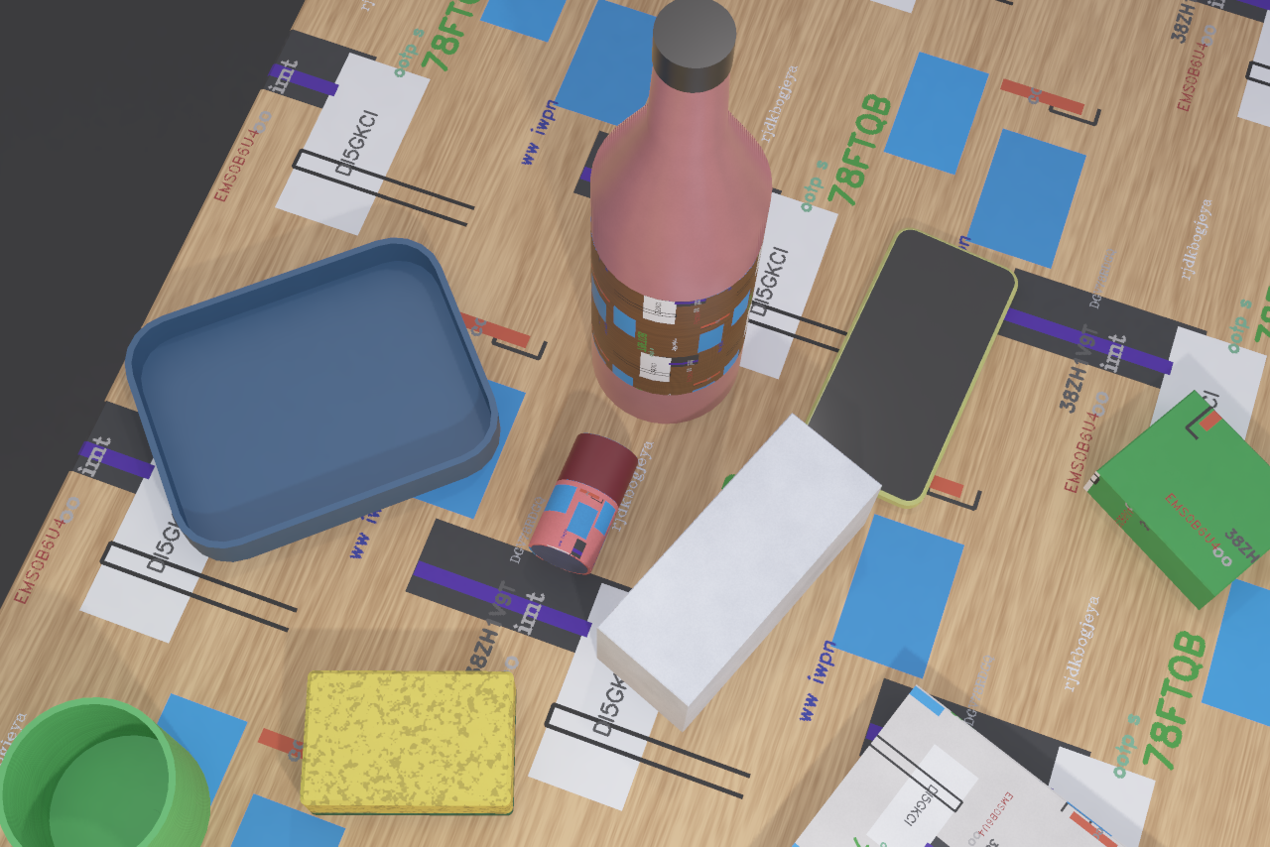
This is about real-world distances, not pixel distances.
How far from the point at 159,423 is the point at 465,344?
0.158 m

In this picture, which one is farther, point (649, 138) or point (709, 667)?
point (709, 667)

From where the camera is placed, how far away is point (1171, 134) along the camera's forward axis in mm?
993

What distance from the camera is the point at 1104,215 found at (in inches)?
38.38

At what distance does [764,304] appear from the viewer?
3.127 ft

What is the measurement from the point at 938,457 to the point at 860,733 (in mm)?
143

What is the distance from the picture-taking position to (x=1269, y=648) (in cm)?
89.4

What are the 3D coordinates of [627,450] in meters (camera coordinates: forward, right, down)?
(0.893, -0.004, 0.013)

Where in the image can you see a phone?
[912,361]

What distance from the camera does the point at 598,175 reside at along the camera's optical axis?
76.0 centimetres

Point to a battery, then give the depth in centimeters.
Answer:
[583,503], 87.9 centimeters

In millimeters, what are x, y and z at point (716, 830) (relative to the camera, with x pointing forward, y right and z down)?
(859, 38, 190)

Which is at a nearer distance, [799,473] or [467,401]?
[799,473]

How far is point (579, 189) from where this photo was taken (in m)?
0.974

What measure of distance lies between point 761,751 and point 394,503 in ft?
0.709

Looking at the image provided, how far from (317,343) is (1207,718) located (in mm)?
476

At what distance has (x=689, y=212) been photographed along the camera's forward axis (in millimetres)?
735

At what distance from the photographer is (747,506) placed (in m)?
0.850
